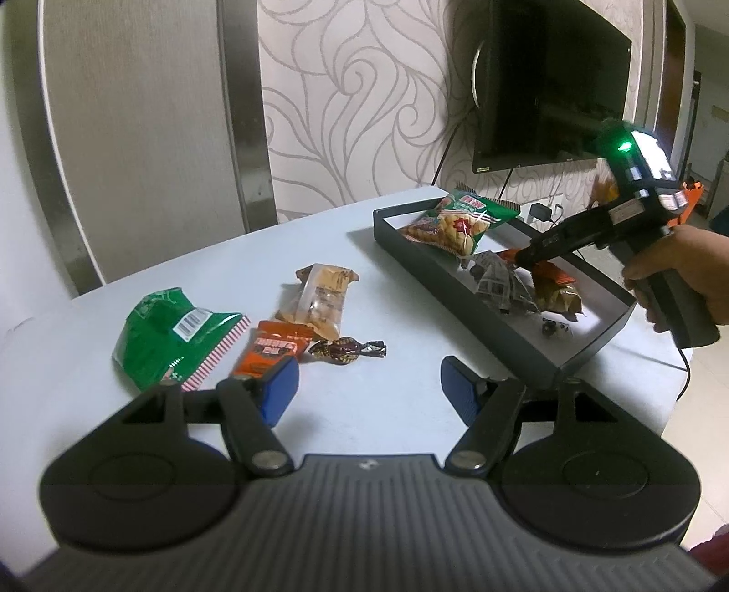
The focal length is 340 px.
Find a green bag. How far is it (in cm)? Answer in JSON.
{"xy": [169, 337], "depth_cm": 22.5}
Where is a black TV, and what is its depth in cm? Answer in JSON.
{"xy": [551, 87], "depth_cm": 68.1}
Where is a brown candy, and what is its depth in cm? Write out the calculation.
Pixel: (346, 349)
Opposite edges: (313, 356), (384, 343)
Apparent span = √((384 − 313)² + (356 − 343)²) = 72 px
True span ≈ 6.2 cm
Depth = focal length × true span ÷ apparent span = 340 × 6.2 ÷ 72 = 29.3 cm
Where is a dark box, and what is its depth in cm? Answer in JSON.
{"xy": [410, 262], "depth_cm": 37.7}
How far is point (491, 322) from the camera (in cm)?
27.6
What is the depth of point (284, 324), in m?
0.295
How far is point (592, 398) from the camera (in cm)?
7.4
